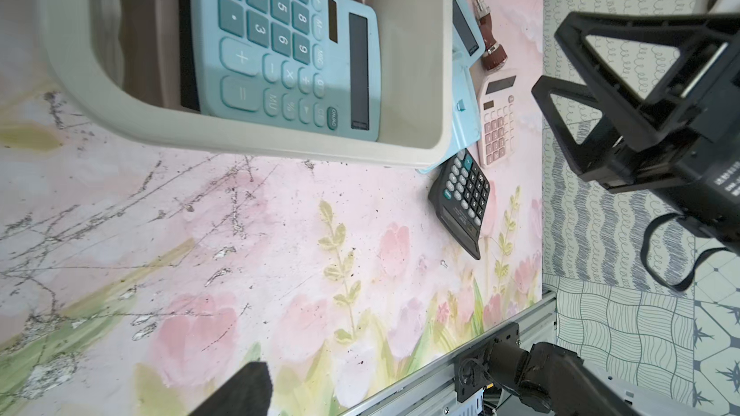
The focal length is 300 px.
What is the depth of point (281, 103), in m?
0.22
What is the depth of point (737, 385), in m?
0.54
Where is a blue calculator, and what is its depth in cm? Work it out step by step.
Position in the image: (287, 53)
Opposite edges: (193, 44), (379, 44)
Size in pixels = 379 - 193 = 186 px
Real size ~ 15.0 cm
Distance = focal length * real size / size in pixels = 300 * 15.0 / 186 = 24.2 cm
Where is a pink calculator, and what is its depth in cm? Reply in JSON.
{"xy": [498, 86], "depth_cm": 50.6}
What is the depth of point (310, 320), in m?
0.32
